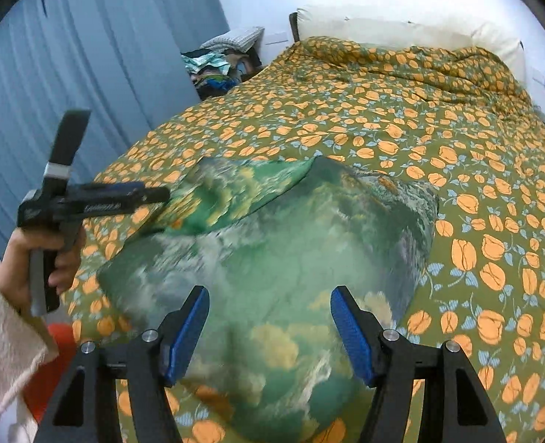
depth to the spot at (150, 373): 5.4 centimetres
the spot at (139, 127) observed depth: 146.0 centimetres
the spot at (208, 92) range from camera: 171.0 centimetres
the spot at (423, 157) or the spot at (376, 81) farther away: The spot at (376, 81)
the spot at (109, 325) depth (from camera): 27.4 centimetres
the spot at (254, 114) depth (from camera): 74.5 centimetres
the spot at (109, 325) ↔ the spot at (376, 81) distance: 121.8 centimetres
